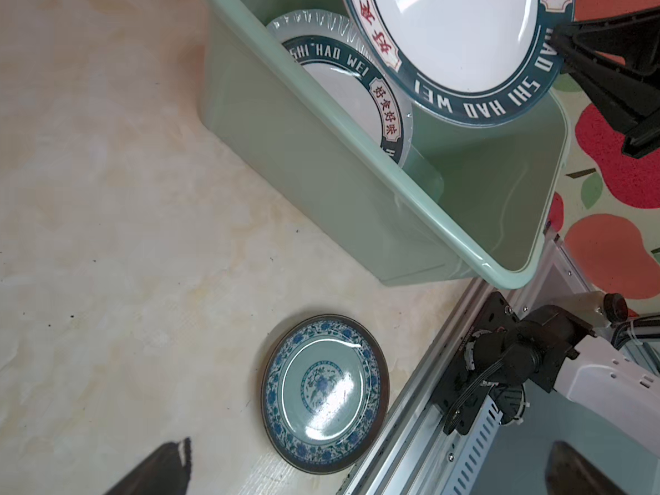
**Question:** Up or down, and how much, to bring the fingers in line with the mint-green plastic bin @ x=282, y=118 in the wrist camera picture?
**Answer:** up 3.7 centimetres

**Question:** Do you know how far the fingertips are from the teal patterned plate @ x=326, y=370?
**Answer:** ~33.5 centimetres

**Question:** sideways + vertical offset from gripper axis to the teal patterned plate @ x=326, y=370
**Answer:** left 4.4 centimetres; down 21.6 centimetres

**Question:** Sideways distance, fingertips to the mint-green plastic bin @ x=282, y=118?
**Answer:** left 7.1 centimetres

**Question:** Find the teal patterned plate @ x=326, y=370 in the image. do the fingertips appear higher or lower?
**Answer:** lower

